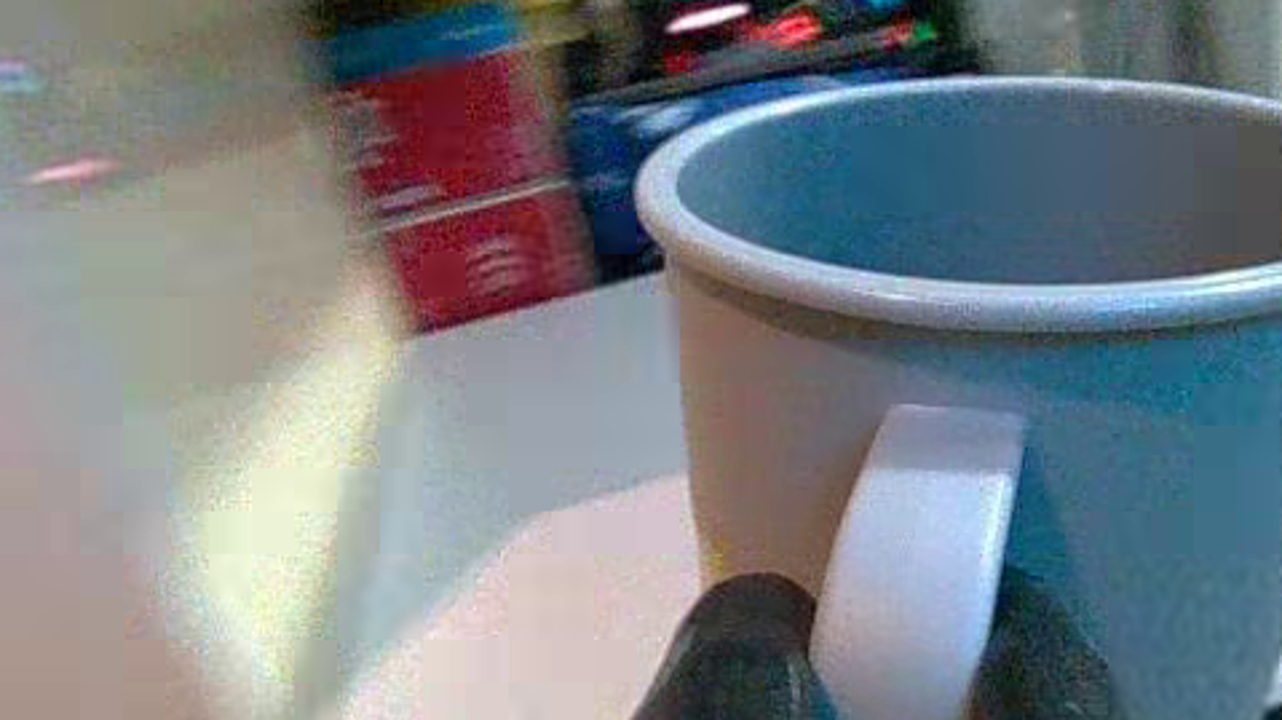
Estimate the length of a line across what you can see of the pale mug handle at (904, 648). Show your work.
Actual size ≈ 1.2 cm
Endpoints: (815, 633), (979, 662)
Size in the image = √((979 − 815)² + (662 − 633)²) = 167 px
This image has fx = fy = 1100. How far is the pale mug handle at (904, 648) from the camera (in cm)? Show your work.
Distance = focal length × actual size ÷ size in the image = 1100 × 1.2 ÷ 167 = 7.9 cm
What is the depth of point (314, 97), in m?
0.824
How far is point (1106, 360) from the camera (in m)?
0.090
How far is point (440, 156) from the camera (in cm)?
86.3
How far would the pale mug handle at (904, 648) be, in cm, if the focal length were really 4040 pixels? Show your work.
Distance = focal length × actual size ÷ size in the image = 4040 × 1.2 ÷ 167 = 29.0 cm
